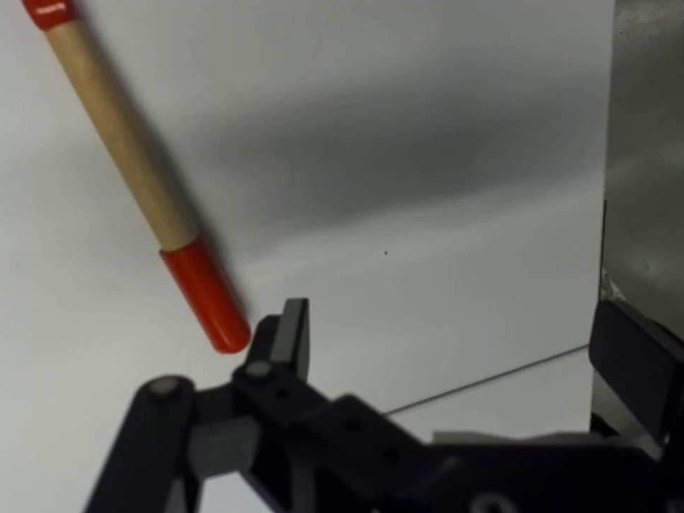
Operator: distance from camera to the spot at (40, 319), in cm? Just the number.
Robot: 18.7
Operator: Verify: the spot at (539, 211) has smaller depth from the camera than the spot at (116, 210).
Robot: No
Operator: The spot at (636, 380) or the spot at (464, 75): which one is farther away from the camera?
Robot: spot at (464, 75)
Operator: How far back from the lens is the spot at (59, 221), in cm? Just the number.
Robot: 17.7
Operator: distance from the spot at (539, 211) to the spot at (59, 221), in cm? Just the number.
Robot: 18.8
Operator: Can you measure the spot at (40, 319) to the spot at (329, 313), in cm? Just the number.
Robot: 10.6
